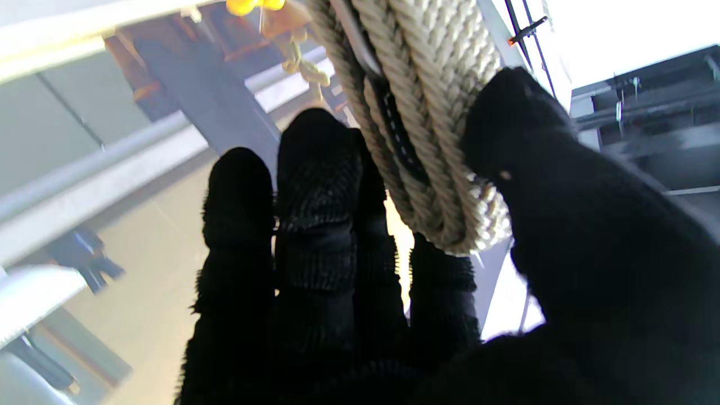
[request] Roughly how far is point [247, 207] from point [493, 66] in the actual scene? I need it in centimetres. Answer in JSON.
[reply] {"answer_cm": 8.0}
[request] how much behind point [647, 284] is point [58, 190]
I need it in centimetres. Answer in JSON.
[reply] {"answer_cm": 21.9}
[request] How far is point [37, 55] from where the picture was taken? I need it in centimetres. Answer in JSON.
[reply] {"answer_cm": 27.3}
